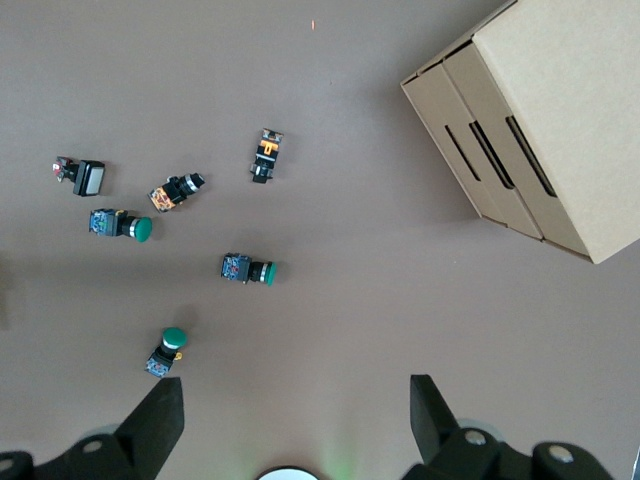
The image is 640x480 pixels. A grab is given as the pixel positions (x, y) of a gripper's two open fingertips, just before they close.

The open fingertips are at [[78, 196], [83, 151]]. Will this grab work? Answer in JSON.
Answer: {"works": true}

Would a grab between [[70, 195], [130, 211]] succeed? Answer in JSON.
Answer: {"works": false, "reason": "slips"}

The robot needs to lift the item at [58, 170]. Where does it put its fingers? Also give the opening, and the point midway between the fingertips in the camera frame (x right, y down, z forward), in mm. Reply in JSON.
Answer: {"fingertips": [[48, 165], [110, 182]], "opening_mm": 88, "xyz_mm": [-352, -98, 557]}

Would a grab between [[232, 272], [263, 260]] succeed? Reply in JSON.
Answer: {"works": false, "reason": "too_narrow"}

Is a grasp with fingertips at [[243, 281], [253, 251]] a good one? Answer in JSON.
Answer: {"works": true}

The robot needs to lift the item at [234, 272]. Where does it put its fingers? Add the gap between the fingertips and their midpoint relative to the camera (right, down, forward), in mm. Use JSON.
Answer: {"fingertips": [[246, 283], [253, 249]], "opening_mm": 57, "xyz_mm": [-113, 40, 604]}

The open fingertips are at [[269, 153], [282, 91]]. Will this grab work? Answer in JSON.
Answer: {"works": false, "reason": "finger_hits_object"}

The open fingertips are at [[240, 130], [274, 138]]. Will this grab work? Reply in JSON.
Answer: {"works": false, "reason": "finger_hits_object"}

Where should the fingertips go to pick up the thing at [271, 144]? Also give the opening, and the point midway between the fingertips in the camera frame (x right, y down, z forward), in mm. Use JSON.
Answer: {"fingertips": [[251, 152], [283, 163]], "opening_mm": 48, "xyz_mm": [-80, -122, 564]}

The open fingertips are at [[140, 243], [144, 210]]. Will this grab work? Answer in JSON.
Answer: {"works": true}

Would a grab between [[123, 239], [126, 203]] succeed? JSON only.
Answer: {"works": true}

